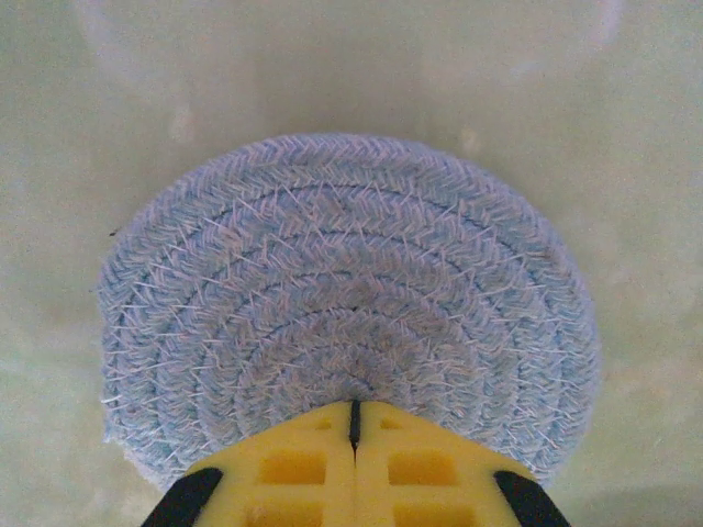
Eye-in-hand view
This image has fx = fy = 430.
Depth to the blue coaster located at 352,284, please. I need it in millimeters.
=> 85 mm
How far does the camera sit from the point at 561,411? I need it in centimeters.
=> 9.5 cm
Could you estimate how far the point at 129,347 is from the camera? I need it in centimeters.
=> 8.7 cm
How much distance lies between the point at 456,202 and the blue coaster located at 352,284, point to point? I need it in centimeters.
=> 2.5 cm
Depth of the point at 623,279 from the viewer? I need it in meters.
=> 0.089 m
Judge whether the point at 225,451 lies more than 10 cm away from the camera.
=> no
